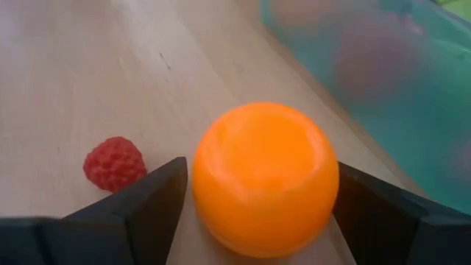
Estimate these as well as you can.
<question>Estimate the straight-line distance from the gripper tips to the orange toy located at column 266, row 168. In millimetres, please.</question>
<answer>33</answer>
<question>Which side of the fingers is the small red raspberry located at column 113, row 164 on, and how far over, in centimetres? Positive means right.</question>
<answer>-6.2</answer>
